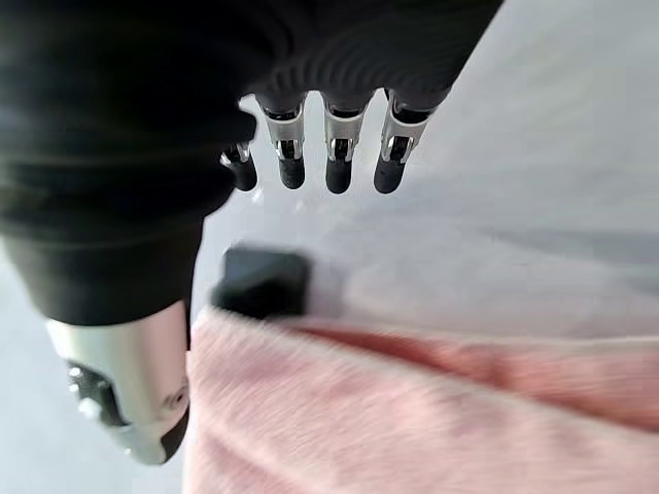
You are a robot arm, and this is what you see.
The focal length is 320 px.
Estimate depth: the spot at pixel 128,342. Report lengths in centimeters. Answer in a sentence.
In camera coordinates, the spot at pixel 128,342 has a depth of 6.1 centimetres.
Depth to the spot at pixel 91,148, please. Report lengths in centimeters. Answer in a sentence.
The z-distance from the camera to the spot at pixel 91,148 is 4.5 centimetres.
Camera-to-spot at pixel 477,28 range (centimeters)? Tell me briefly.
The spot at pixel 477,28 sits 7.5 centimetres from the camera.
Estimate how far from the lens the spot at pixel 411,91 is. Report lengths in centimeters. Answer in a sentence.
By my estimate, the spot at pixel 411,91 is 9.5 centimetres from the camera.
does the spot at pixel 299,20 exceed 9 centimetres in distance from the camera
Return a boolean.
false
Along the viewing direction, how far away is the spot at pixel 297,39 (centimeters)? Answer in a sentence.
The estimated depth of the spot at pixel 297,39 from the camera is 6.1 centimetres.
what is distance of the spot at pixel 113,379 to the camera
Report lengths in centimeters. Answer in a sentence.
By my estimate, the spot at pixel 113,379 is 6.4 centimetres from the camera.
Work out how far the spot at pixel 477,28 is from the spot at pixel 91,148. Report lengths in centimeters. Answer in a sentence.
The actual distance between the spot at pixel 477,28 and the spot at pixel 91,148 is close to 8.4 centimetres.
